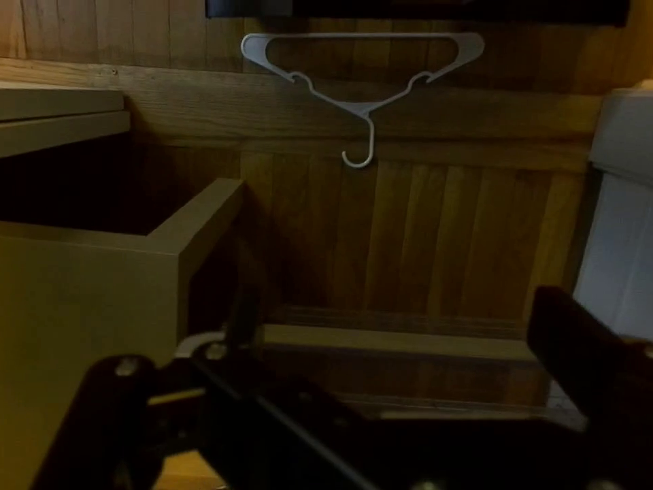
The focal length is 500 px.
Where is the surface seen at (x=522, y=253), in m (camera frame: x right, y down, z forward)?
(0.378, 0.017, 0.990)

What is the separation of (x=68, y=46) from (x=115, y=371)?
0.998 meters

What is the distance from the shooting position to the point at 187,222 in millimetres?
603

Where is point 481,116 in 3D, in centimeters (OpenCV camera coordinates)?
(27.8, -23.2, 91.7)

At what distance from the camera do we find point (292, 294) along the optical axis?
1017 mm

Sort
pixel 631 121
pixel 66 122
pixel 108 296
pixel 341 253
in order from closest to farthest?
1. pixel 108 296
2. pixel 66 122
3. pixel 631 121
4. pixel 341 253

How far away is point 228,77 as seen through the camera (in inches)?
35.68

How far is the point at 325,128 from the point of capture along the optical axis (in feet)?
3.031

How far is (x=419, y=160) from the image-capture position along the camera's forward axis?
93.8 centimetres

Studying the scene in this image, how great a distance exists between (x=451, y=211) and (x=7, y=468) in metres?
0.799

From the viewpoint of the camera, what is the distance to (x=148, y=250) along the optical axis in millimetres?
493

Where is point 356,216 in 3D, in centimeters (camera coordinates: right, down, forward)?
(5.7, -5.5, 96.8)

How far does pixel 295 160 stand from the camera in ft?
3.083

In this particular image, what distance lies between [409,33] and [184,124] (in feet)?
1.441

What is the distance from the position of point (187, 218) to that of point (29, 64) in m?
0.563

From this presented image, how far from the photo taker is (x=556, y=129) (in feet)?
3.025

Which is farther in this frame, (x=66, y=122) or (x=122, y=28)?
(x=122, y=28)

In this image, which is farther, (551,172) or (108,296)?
(551,172)

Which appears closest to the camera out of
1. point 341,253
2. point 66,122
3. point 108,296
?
point 108,296

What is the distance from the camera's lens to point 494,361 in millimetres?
598

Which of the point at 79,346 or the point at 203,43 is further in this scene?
the point at 203,43

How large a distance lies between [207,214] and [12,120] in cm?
24.5

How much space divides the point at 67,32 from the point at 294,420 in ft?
3.388
